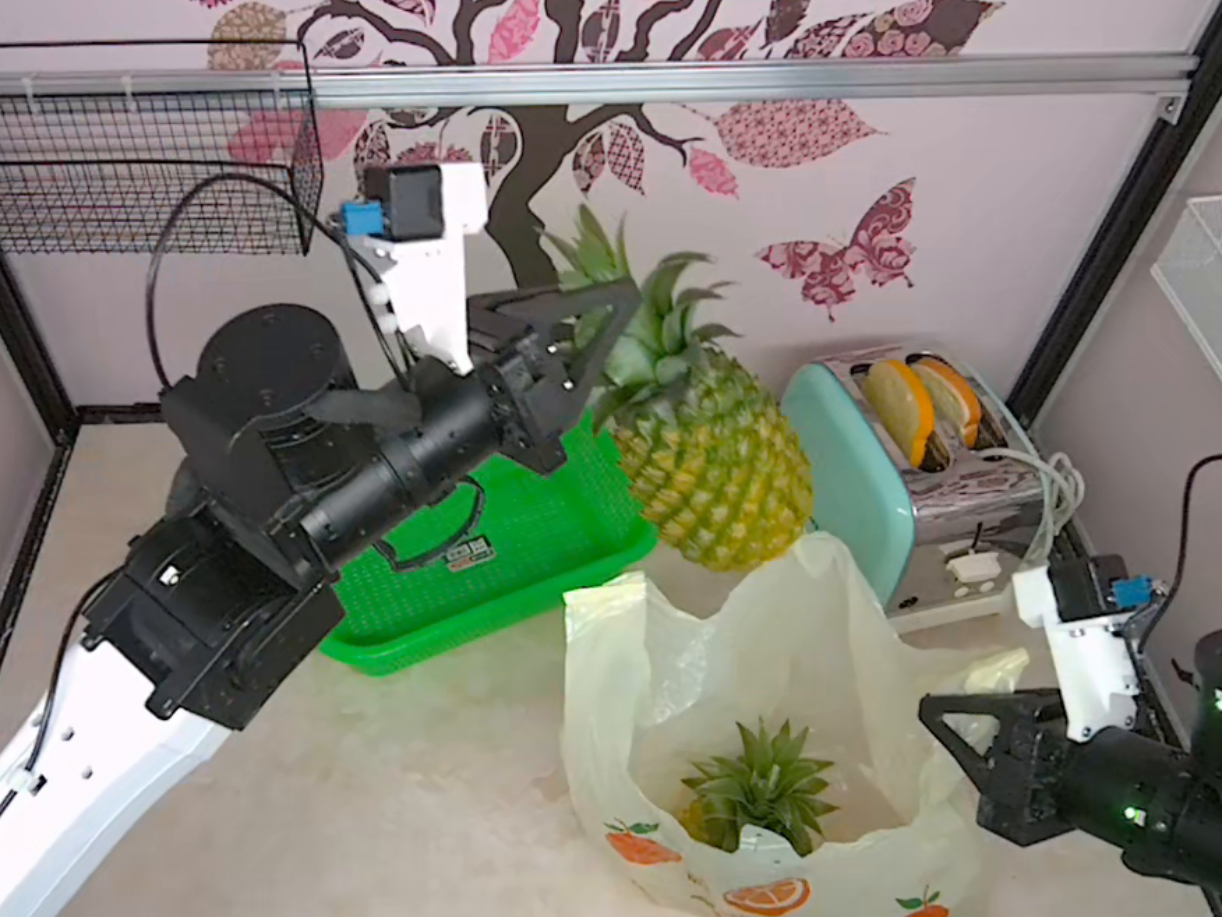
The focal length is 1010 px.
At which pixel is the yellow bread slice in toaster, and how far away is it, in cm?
(899, 397), 96.5 cm
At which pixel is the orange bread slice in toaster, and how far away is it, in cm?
(957, 399), 96.6 cm
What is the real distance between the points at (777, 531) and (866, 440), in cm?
43.7
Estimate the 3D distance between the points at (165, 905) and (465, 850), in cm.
26.3
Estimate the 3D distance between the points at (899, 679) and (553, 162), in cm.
62.4
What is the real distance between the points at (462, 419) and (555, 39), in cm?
61.8
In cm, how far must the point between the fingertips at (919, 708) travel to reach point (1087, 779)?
11.7
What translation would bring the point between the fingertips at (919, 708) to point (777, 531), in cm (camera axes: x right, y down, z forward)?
-10.0, -10.9, -5.0
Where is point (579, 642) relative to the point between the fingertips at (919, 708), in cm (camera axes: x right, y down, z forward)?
-20.5, -3.7, 2.3
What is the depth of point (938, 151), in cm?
101.9
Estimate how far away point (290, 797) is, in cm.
93.9
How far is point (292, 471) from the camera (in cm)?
40.1
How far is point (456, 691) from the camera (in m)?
1.00
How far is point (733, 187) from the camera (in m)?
1.06
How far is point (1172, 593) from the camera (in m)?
0.50
